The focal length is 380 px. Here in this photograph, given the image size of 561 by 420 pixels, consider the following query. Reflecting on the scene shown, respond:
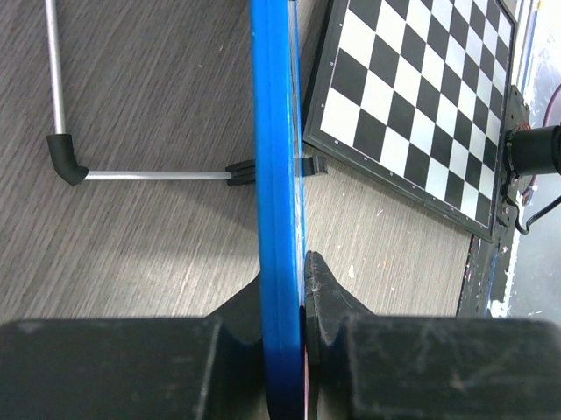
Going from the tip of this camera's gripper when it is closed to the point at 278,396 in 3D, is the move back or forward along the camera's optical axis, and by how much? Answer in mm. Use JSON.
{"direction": "back", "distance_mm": 89}

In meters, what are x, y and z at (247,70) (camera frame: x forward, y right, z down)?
(0.265, -0.022, -0.097)

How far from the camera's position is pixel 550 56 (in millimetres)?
634

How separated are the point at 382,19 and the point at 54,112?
269 mm

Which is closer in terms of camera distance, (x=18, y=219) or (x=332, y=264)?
(x=18, y=219)

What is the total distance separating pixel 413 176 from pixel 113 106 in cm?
25.7

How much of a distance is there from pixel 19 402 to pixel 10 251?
18.8cm

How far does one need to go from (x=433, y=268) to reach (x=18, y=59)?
389mm

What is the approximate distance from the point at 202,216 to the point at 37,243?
89 mm

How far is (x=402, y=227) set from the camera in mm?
372

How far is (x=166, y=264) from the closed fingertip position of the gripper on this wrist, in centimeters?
11.0

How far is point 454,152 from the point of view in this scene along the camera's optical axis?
1.296ft

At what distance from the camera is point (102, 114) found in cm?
21.0

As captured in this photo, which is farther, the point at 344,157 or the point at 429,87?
the point at 429,87

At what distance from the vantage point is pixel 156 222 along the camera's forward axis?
226mm

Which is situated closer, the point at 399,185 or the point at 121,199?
the point at 121,199

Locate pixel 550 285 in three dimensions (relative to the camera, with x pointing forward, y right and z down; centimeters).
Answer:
(61.6, 46.1, 13.0)

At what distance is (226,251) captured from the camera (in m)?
0.254

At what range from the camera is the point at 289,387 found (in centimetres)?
6.2

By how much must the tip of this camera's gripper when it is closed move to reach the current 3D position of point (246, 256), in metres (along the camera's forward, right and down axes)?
(0.114, -0.029, 0.014)

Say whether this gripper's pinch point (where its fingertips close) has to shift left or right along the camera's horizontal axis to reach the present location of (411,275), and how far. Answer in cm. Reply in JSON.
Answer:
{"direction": "right", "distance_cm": 12.9}

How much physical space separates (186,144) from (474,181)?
1.100ft

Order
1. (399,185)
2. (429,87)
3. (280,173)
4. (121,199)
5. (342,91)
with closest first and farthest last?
(280,173), (121,199), (342,91), (399,185), (429,87)

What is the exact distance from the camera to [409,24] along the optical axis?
1.151ft

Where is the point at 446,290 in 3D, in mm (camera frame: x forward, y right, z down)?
(419, 189, 91)

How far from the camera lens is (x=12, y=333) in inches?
1.39

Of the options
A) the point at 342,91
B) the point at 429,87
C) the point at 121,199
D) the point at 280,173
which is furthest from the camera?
the point at 429,87
